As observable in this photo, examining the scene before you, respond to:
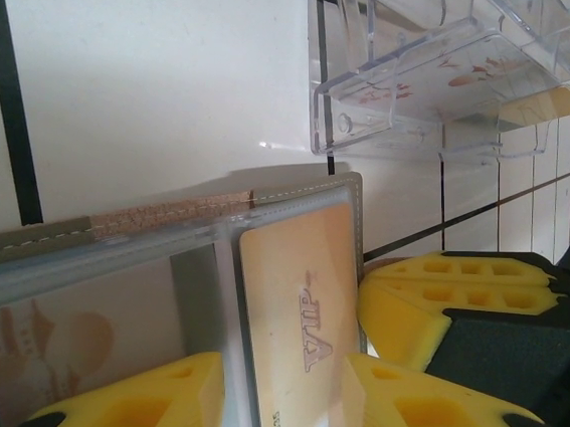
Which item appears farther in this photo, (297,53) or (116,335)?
(297,53)

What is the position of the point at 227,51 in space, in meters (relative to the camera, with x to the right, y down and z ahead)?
(-0.016, -0.046, 0.113)

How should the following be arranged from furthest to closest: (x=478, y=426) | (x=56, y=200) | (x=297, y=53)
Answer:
1. (x=297, y=53)
2. (x=56, y=200)
3. (x=478, y=426)

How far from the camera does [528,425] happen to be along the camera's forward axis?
60 millimetres

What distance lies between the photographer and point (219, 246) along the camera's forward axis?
0.341ft

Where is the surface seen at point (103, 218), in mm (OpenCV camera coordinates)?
(-41, 1, 89)

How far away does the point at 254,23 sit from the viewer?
12.0 cm

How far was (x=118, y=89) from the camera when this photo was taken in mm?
91

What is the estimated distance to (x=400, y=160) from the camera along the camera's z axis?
18.6 cm

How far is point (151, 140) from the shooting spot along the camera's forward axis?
0.320 ft

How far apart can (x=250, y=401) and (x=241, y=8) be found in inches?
4.46

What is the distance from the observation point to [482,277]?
0.142 m

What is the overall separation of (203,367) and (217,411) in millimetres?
16

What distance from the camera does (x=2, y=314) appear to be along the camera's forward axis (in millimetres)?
70

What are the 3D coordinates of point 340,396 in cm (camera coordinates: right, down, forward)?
(2.0, 6.8, 14.5)

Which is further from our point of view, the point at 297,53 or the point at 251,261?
the point at 297,53

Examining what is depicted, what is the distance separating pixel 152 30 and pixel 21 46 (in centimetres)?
3.0

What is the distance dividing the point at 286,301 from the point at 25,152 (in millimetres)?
78

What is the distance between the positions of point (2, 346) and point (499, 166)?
309 mm

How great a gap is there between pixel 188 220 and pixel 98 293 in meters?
0.029

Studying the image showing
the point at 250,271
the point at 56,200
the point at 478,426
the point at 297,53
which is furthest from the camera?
the point at 297,53

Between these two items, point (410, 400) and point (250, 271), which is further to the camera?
point (250, 271)

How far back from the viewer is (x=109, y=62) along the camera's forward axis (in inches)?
3.52
